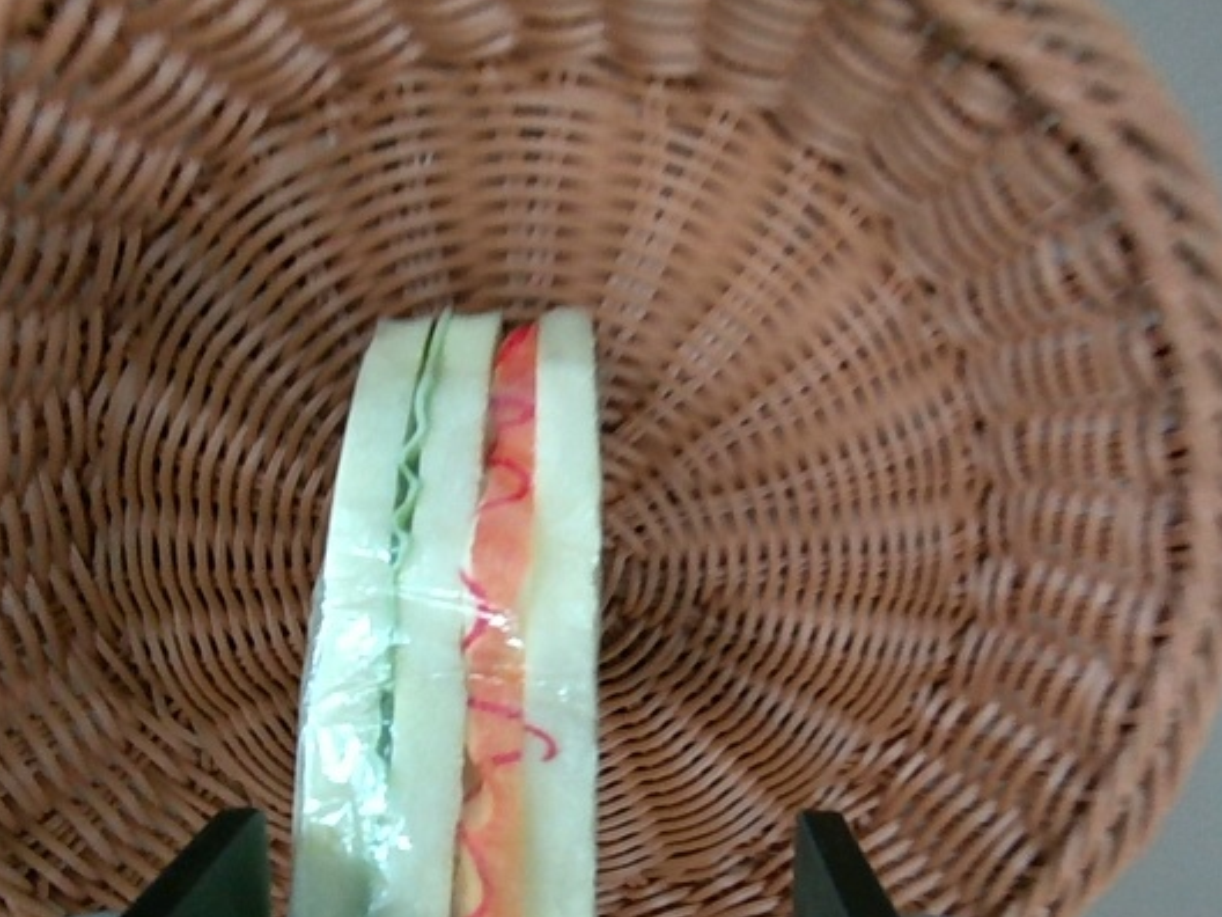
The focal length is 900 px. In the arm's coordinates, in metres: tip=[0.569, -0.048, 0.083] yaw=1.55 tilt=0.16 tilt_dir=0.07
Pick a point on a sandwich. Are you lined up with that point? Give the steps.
Sandwich: at (464, 735)
Going straight down, the gripper lands at: (539, 825)
Offset right in the picture ≈ -0.011 m
Offset up in the picture ≈ 0.022 m
Picture right, in the arm's axes = (cos(yaw), sin(yaw)) = (cos(1.55), sin(1.55)) = (0.021, 1.000)
Picture up, in the arm's axes = (-sin(yaw), cos(yaw)) = (-1.000, 0.021)
Move = offset right * picture right + offset up * picture up = -0.011 * (0.021, 1.000) + 0.022 * (-1.000, 0.021) = (-0.022, -0.011) m
New position = tip + move = (0.569, -0.048) + (-0.022, -0.011) = (0.547, -0.059) m
Length of the move = sqrt((-0.022)^2 + (-0.011)^2) = 0.025 m
Lined up (within 0.02 m)? 0.025 >= 0.02, so no
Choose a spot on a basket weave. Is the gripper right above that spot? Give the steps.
Basket weave: at (903, 480)
Going straight down, the gripper lands at: (539, 825)
Offset right in the picture ≈ 0.086 m
Offset up in the picture ≈ 0.045 m
Picture right, in the arm's axes = (cos(yaw), sin(yaw)) = (cos(1.55), sin(1.55)) = (0.021, 1.000)
Picture up, in the arm's axes = (-sin(yaw), cos(yaw)) = (-1.000, 0.021)
Move = offset right * picture right + offset up * picture up = 0.086 * (0.021, 1.000) + 0.045 * (-1.000, 0.021) = (-0.043, 0.087) m
New position = tip + move = (0.569, -0.048) + (-0.043, 0.087) = (0.526, 0.039) m
Length of the move = sqrt((-0.043)^2 + 0.087^2) = 0.097 m
Lined up (within 0.02 m)? 0.097 >= 0.02, so no
